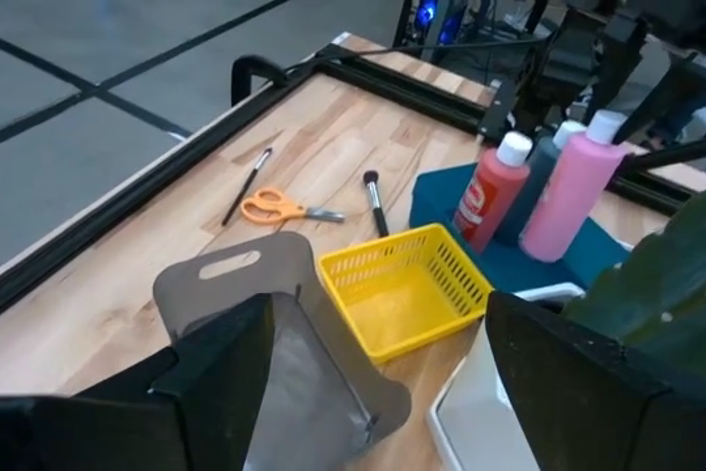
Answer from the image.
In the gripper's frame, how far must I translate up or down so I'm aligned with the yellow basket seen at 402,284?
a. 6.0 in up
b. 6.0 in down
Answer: b
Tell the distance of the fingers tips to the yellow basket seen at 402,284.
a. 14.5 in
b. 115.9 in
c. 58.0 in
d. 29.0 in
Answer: a
